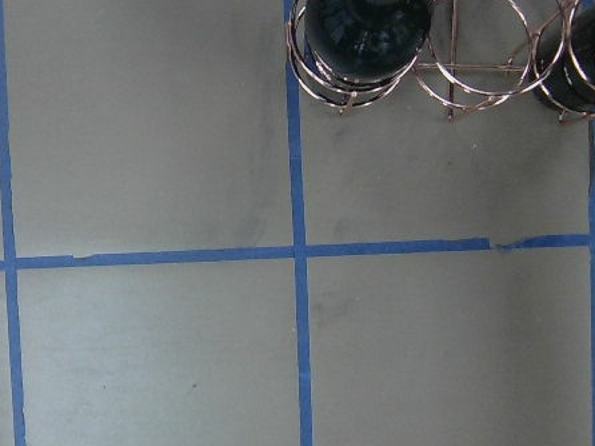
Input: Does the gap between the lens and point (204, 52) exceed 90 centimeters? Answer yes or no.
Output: No.
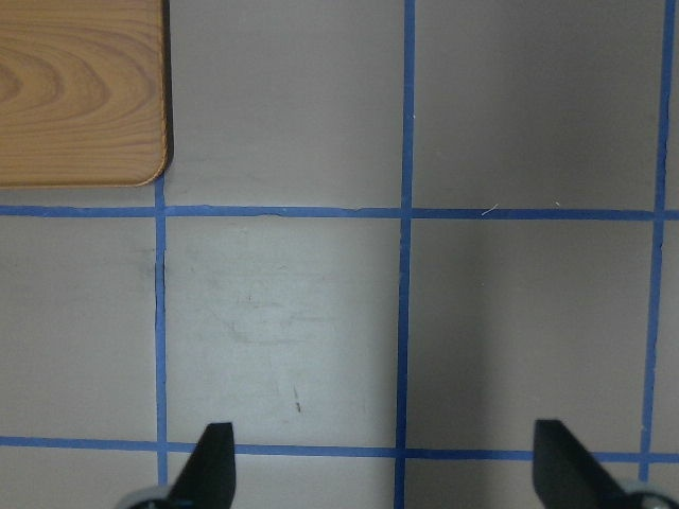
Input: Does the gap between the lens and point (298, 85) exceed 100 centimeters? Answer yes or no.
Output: No.
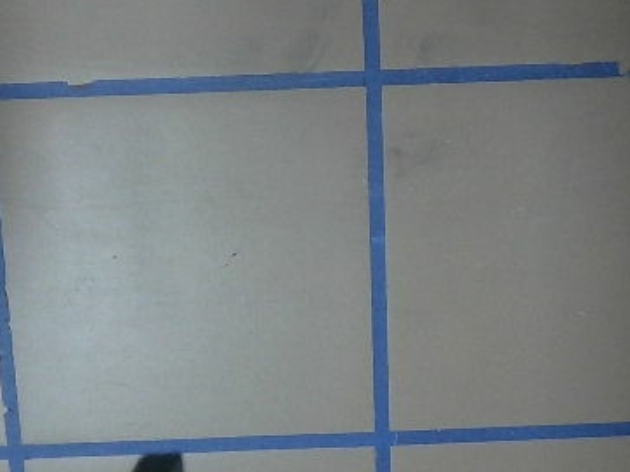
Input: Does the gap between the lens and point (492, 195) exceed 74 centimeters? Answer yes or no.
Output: No.
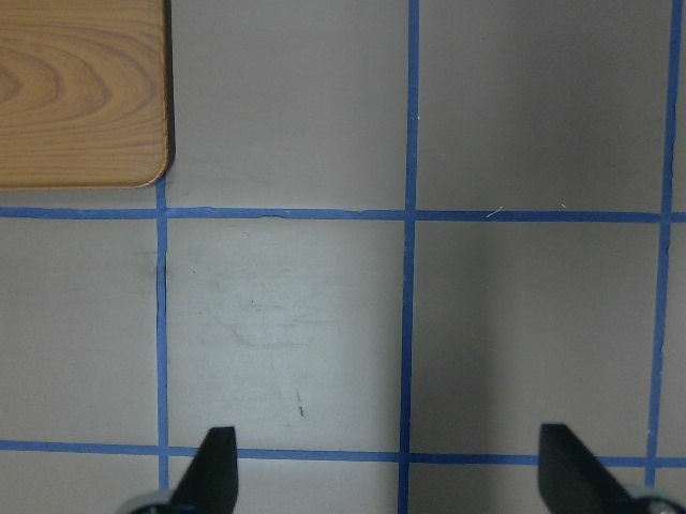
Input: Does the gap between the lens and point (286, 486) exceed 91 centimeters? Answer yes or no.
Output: No.
